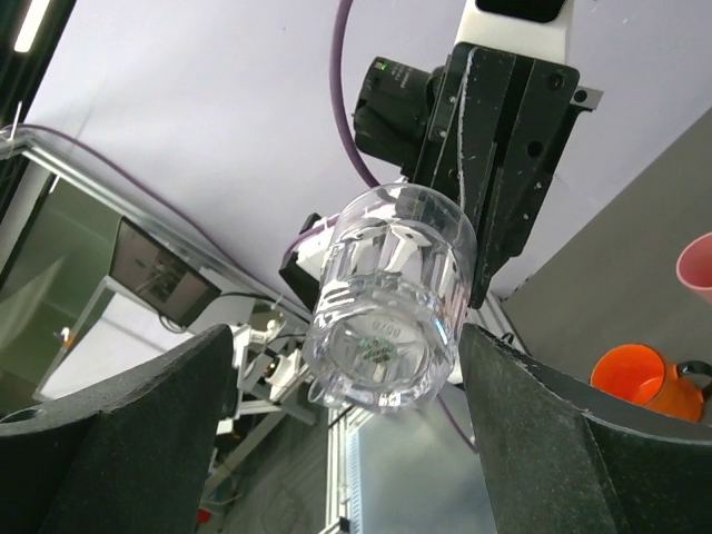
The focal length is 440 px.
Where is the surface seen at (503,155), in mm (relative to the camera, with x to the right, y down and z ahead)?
(69, -54, 204)

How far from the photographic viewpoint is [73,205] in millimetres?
3413

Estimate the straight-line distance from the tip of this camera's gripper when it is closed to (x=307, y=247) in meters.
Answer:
0.370

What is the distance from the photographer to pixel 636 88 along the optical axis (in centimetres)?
77.7

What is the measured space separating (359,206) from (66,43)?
82.4cm

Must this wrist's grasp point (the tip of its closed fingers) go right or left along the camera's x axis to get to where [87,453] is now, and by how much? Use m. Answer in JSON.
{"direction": "left", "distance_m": 0.038}

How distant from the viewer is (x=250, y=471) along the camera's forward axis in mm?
3484

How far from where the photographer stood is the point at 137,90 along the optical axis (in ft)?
2.494

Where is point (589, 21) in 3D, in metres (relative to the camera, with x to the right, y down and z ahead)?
(0.395, -0.422, 0.729)

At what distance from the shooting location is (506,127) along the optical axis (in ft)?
0.676

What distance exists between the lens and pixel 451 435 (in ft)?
2.646

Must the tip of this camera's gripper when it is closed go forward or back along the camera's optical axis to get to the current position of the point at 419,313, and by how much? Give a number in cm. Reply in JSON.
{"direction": "back", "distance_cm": 2.6}

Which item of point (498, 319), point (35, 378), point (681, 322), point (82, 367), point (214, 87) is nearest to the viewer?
point (681, 322)

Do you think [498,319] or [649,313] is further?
[498,319]

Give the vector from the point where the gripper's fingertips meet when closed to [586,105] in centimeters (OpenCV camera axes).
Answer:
(11.8, -10.2, 6.5)

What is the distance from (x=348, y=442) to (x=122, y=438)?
3.558ft

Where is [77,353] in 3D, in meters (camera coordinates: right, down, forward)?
(-2.123, 0.628, 3.287)

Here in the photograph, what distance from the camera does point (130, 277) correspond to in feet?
2.866

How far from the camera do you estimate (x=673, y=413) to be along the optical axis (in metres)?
0.476

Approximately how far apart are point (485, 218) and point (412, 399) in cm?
9.3

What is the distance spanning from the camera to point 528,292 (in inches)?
33.63

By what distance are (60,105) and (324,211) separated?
1.667 feet

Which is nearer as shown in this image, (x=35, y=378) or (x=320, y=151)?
(x=320, y=151)

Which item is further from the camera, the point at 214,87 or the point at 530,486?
the point at 214,87

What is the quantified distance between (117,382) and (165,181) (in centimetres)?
83.3

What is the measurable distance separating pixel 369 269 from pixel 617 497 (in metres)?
0.086

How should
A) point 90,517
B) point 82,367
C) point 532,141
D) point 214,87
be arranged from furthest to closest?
point 82,367, point 214,87, point 532,141, point 90,517
